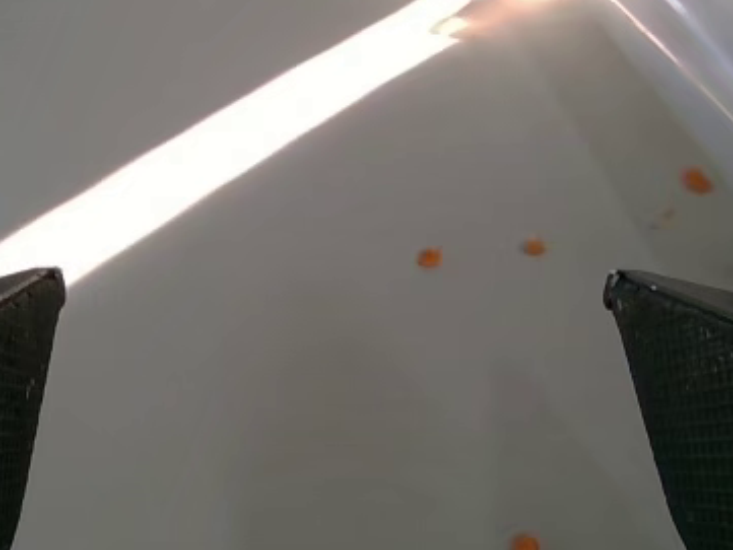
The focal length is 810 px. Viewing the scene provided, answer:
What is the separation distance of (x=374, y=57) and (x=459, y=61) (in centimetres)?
2.3

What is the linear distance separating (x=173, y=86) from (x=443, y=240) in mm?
100

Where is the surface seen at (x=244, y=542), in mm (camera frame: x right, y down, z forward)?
(-19, 41, 123)

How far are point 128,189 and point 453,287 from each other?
0.087m

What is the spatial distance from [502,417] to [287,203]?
0.075 metres

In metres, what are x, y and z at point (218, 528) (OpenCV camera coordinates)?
(-0.023, 0.039, 0.124)

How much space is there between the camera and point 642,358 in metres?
0.101

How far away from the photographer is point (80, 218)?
0.619ft

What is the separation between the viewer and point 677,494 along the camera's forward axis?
0.303 feet

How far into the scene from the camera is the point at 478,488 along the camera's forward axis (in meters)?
0.125

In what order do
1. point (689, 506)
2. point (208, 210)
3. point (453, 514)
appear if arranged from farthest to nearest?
point (208, 210), point (453, 514), point (689, 506)

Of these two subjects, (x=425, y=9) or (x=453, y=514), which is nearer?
(x=453, y=514)

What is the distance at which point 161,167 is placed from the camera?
19.7 centimetres

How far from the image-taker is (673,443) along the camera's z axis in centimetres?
9.3

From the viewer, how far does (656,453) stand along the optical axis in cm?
9.7

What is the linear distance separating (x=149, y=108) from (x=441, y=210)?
92 millimetres

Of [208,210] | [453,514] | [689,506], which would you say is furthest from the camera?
[208,210]

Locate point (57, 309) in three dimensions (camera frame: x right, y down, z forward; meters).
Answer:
(-0.039, 0.004, 0.099)

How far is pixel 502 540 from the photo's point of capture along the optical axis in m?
0.118

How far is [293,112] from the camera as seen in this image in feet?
0.675

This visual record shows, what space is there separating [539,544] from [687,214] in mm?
80

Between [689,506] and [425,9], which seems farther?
[425,9]
